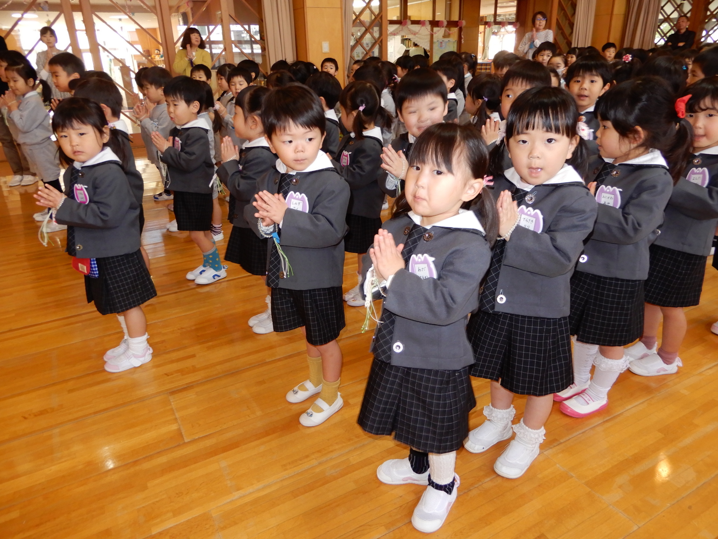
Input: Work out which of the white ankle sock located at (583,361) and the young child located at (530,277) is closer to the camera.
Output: The young child.
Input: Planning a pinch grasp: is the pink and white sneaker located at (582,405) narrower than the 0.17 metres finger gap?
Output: Yes.
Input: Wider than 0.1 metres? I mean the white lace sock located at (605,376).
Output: No.
